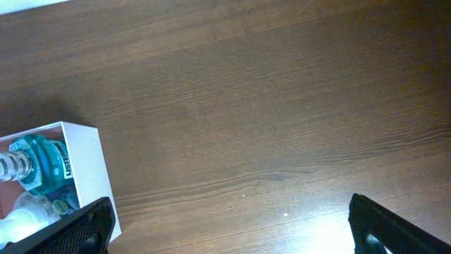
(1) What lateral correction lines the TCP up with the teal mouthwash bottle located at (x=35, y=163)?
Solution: left by 232 mm
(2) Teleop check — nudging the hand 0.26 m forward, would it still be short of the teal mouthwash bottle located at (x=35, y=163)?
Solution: no
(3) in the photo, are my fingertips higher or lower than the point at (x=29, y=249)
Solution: higher
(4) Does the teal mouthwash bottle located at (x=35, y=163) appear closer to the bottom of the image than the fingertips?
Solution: no
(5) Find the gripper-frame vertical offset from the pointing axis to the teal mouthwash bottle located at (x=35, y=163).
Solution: down by 86 mm
